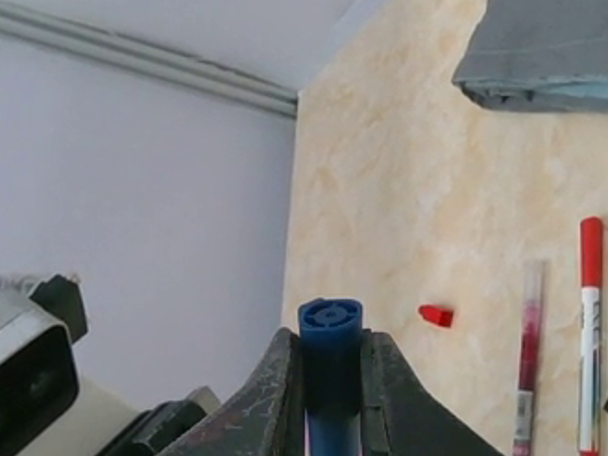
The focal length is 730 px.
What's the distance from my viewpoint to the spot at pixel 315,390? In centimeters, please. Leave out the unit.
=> 13.8
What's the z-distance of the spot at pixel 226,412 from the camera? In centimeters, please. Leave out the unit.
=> 10.5
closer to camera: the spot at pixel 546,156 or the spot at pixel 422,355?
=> spot at pixel 546,156
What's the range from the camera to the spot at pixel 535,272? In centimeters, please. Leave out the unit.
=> 46.1
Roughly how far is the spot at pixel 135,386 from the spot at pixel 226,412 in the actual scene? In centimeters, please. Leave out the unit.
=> 76.1
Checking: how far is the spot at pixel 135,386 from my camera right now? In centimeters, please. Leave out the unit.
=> 82.9
